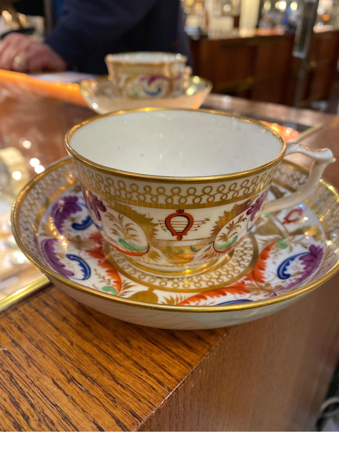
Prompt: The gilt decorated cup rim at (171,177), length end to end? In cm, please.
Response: 9.1 cm

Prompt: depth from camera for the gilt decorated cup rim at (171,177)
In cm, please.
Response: 18.2 cm

